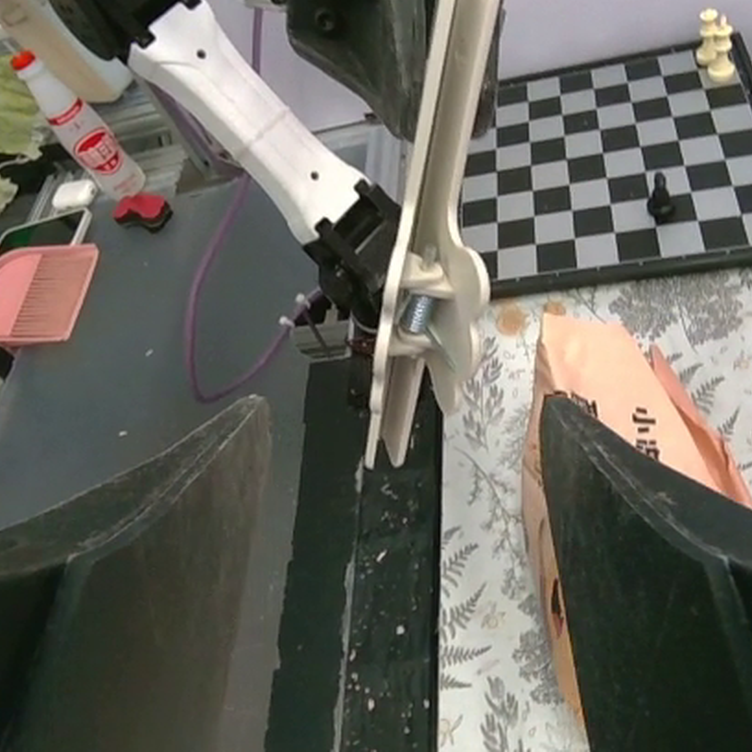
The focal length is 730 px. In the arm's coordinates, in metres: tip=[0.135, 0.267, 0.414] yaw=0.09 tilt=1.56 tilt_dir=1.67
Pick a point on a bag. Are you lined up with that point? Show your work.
Bag: at (585, 364)
Where the gripper would land if lowered straight down: (585, 739)
Offset right in the picture ≈ 0.038 m
Offset up in the picture ≈ 0.155 m
Picture right, in the arm's axes = (cos(yaw), sin(yaw)) = (cos(0.09), sin(0.09)) = (0.996, 0.090)
Picture up, in the arm's axes = (-sin(yaw), cos(yaw)) = (-0.090, 0.996)
Move = offset right × picture right + offset up × picture up = 0.038 × (0.996, 0.090) + 0.155 × (-0.090, 0.996) = (0.024, 0.158) m
Target = tip + move = (0.135, 0.267) + (0.024, 0.158) = (0.159, 0.425) m
Length of the move = √(0.024² + 0.158²) = 0.160 m
Lined up (within 0.02 m)? 0.160 ≥ 0.02, so no
